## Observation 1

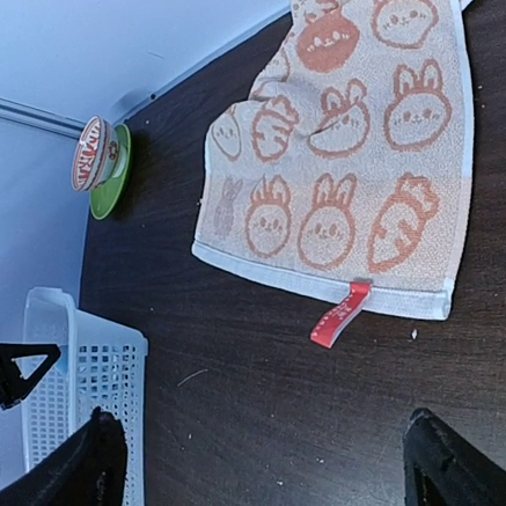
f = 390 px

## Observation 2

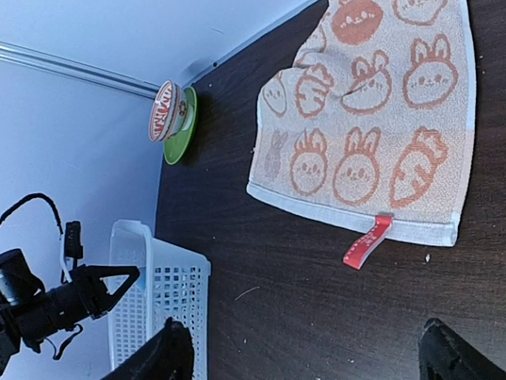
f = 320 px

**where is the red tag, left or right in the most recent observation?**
Right

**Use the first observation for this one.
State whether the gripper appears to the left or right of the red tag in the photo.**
Left

